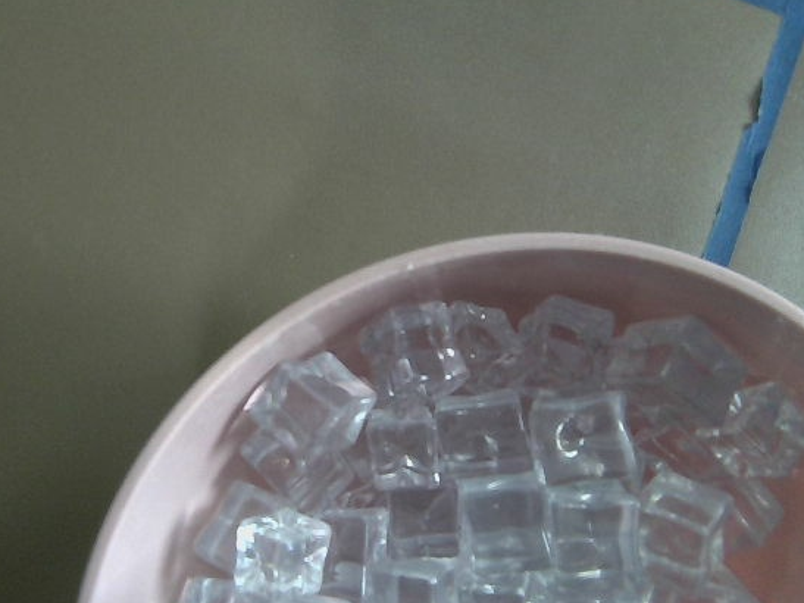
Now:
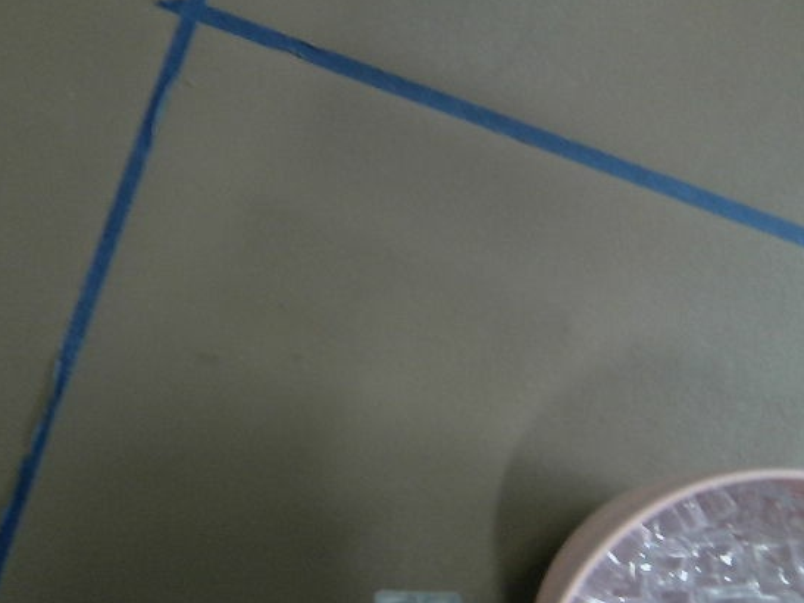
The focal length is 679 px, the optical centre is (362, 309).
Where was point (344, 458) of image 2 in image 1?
out of view
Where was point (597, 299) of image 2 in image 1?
[342, 60]
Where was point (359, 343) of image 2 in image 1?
out of view
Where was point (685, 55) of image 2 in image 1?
out of view
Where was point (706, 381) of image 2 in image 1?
[515, 186]
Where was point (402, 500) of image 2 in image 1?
[47, 383]
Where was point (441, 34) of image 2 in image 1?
out of view
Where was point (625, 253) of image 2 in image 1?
out of view
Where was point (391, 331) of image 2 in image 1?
[19, 118]
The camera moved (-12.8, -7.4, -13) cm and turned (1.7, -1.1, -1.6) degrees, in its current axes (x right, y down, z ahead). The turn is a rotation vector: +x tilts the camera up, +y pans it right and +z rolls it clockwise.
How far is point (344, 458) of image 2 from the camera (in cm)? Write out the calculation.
Same point in image 1: out of view, so can't triangulate
Depth by eye: about 36.9 cm
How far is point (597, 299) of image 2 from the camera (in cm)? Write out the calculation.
Same point in image 1: (342, 60)
Lens distortion: small
Corrected for the turn = (342, 60) rotated by (-1.7, 1.1, 1.6) degrees = (362, 82)
Parallax in x = 362 - 597 = -235 px
Pixels from centre = 362 - 362 = 0 px
Depth = (focal length * move right - pixels from centre * move ahead) / parallax = (679 * (-12.8) - 0 * (-13)) / (-235) = (-8691.2 - 0) / (-235) = -8691.2 / (-235) = 37.0 cm
